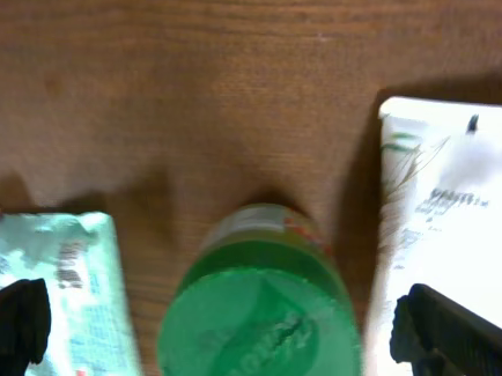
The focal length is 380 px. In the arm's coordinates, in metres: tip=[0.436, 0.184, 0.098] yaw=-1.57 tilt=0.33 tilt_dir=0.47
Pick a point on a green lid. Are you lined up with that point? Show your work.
Green lid: pixel (259, 318)
Going straight down, the gripper lands at: (228, 265)
Gap right in the image ≈ 0.010 m
Gap up in the image ≈ -0.014 m
Image right, in the arm's axes = (cos(yaw), sin(yaw)) = (cos(-1.57), sin(-1.57)) = (0.001, -1.000)
Image up, in the arm's axes = (-sin(yaw), cos(yaw)) = (1.000, 0.001)
Move = gap right · image right + gap up · image up = 0.010 · (0.001, -1.000) + (-0.014) · (1.000, 0.001) = (-0.014, -0.010) m
Goal = tip + move = (0.436, 0.184) + (-0.014, -0.010) = (0.422, 0.174) m
Length of the move = √((-0.014)² + (-0.010)²) = 0.017 m
Lined up (within 0.02 m)? 0.017 < 0.02, so yes
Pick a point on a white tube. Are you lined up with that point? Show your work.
White tube: pixel (480, 161)
Going straight down, the gripper lands at: (228, 265)
Gap right in the image ≈ 0.097 m
Gap up in the image ≈ 0.030 m
Image right, in the arm's axes = (cos(yaw), sin(yaw)) = (cos(-1.57), sin(-1.57)) = (0.001, -1.000)
Image up, in the arm's axes = (-sin(yaw), cos(yaw)) = (1.000, 0.001)
Move = gap right · image right + gap up · image up = 0.097 · (0.001, -1.000) + 0.030 · (1.000, 0.001) = (0.030, -0.097) m
Goal = tip + move = (0.436, 0.184) + (0.030, -0.097) = (0.466, 0.087) m
Length of the move = √(0.030² + (-0.097)²) = 0.102 m
Lined up (within 0.02 m)? 0.102 ≥ 0.02, so no
